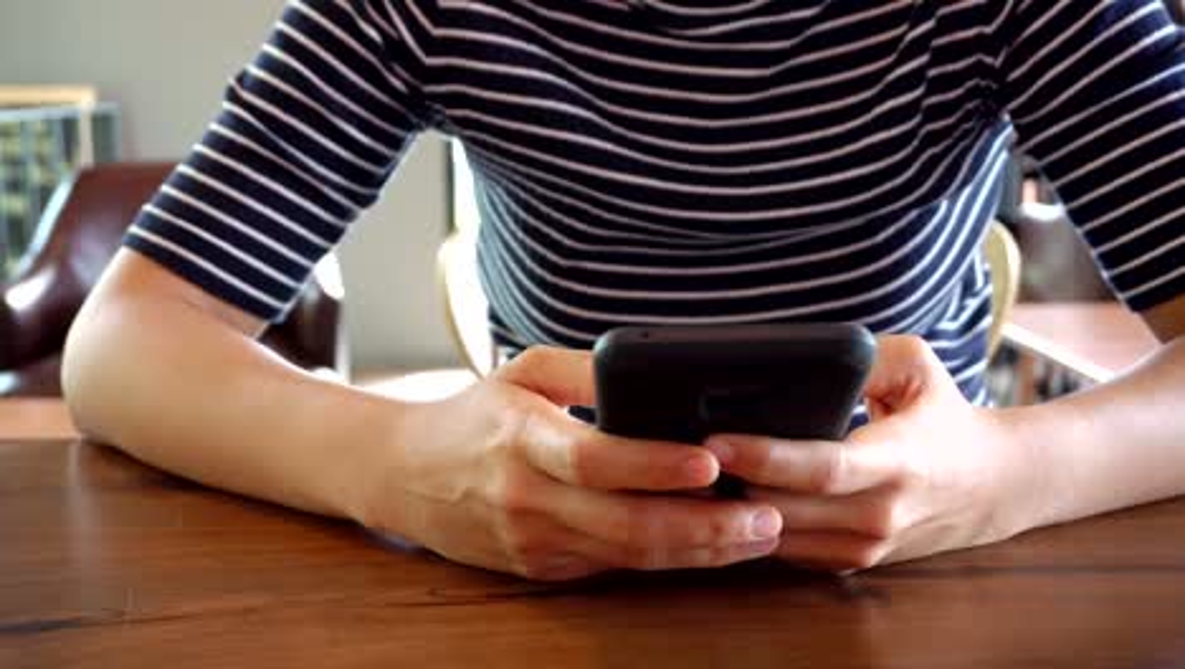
### Need the closer of the phone case and the wooden chair at x=477, y=307 to the camera.
The phone case is nearer.

